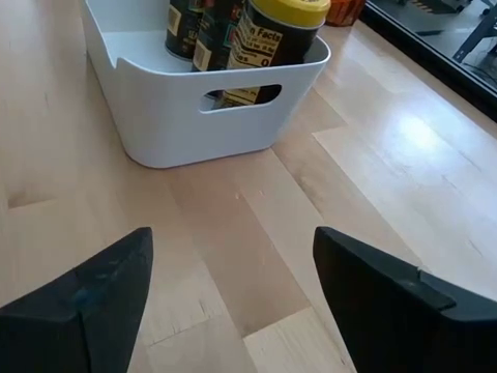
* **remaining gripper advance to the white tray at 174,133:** 10.3cm
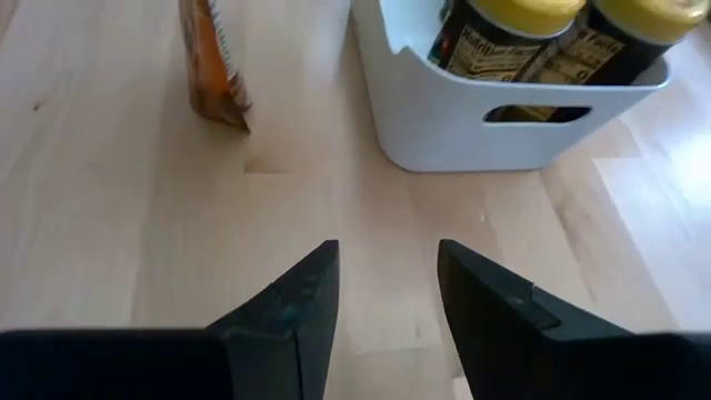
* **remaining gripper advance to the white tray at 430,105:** 7.3cm
